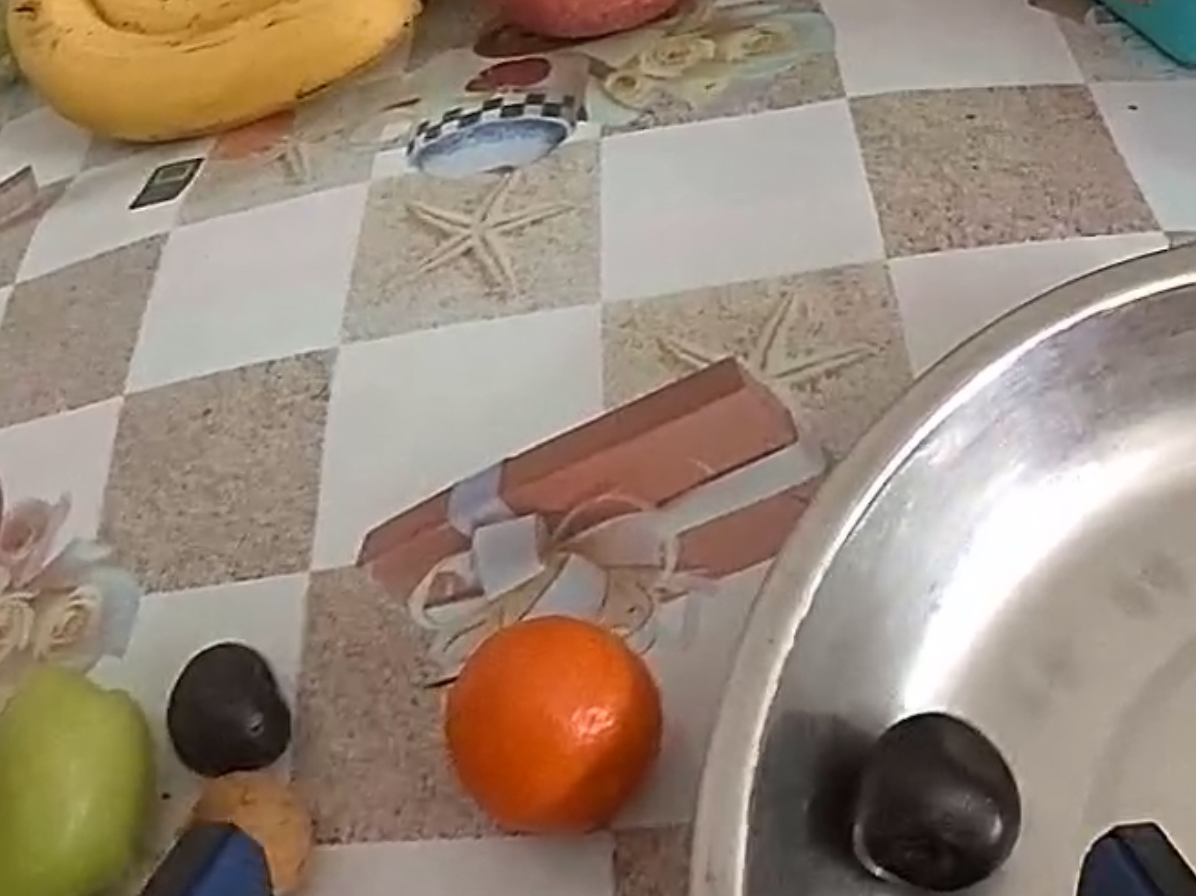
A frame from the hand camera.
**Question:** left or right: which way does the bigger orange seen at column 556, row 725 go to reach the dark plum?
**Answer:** left

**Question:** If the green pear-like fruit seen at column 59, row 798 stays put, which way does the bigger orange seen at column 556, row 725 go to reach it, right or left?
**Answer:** left

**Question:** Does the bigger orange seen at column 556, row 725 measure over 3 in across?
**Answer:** nope

